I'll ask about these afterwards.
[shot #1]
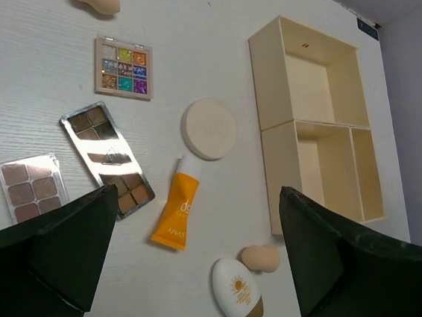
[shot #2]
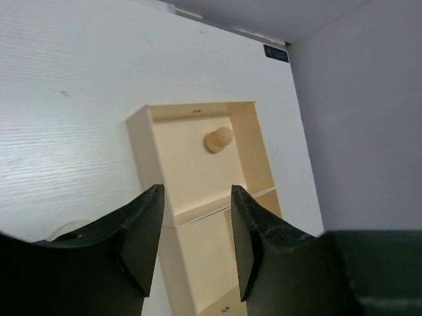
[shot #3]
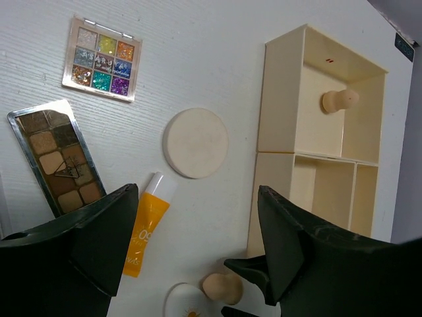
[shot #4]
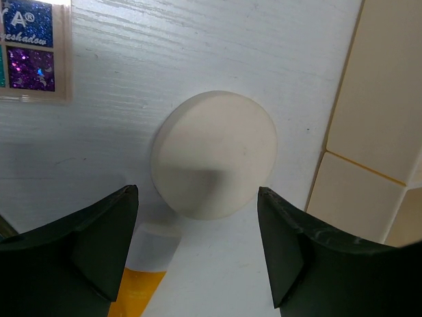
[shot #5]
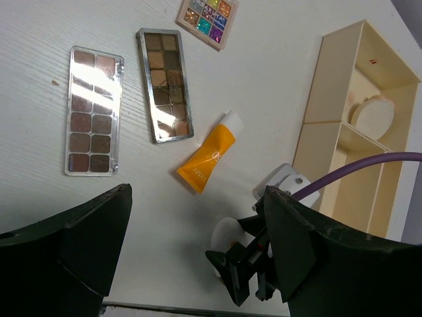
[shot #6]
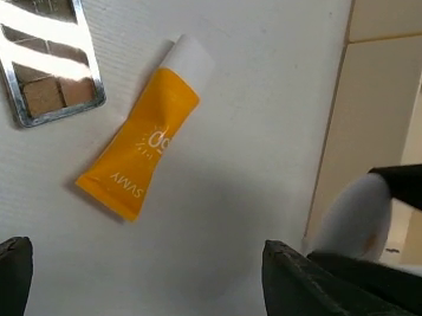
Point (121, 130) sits 27.6 centimeters from the camera.
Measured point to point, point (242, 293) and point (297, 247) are 6.4 centimeters apart.
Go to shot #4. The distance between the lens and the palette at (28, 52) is 11.6 centimeters.
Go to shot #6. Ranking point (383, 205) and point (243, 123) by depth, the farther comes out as point (243, 123).
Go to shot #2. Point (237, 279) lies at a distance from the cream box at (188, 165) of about 22.9 centimeters.
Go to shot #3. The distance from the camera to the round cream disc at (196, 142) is 32.4 centimeters.
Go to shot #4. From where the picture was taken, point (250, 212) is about 22.4 centimeters away.
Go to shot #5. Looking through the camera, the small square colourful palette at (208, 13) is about 33.2 centimeters away.
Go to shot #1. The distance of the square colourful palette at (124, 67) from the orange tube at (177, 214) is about 19.2 centimeters.
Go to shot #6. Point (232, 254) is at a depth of 35.0 centimeters.
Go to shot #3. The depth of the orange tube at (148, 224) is 27.6 centimeters.
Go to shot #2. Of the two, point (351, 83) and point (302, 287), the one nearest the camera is point (302, 287).
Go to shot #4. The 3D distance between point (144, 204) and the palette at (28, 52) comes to 10.3 centimeters.
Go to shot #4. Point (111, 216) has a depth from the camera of 10.9 centimeters.
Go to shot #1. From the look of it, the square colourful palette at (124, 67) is 36.1 centimeters from the camera.
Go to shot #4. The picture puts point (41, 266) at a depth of 6.4 centimeters.
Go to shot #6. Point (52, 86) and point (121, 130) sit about 4.7 centimeters from each other.
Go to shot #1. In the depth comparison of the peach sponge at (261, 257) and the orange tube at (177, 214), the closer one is the orange tube.
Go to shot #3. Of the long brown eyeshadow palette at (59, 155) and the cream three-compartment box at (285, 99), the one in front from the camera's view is the long brown eyeshadow palette.
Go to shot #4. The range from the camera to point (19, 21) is 11.1 centimeters.
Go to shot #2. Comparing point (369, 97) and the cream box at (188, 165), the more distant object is point (369, 97).
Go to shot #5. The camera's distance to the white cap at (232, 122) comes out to 34.6 centimeters.
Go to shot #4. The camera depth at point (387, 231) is 18.5 centimeters.
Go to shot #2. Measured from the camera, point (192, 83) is 48.1 centimeters away.
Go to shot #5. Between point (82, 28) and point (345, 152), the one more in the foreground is point (82, 28).
